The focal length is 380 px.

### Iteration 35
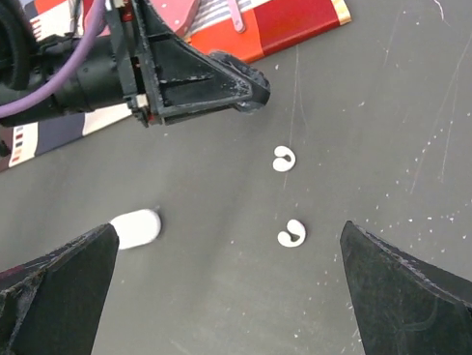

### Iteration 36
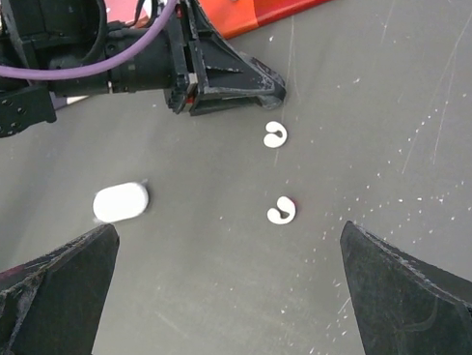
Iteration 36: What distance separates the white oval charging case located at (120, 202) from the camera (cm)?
42.1 cm.
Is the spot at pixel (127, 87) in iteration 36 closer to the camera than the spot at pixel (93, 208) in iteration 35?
Yes.
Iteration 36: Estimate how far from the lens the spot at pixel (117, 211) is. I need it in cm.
42.1 cm.
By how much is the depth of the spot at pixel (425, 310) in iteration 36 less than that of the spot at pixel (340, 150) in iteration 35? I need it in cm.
30.5 cm.
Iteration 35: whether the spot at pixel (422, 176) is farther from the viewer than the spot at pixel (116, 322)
No.
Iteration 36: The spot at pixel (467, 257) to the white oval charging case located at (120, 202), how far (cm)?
34.3 cm.
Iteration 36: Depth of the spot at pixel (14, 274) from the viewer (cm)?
9.3 cm.
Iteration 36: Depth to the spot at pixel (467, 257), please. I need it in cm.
31.4 cm.
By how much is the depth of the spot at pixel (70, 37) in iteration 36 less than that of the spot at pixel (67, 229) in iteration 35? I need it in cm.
20.5 cm.
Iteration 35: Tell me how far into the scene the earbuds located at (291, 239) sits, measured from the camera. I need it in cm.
37.6 cm.
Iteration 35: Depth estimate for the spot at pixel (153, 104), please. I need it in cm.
29.0 cm.
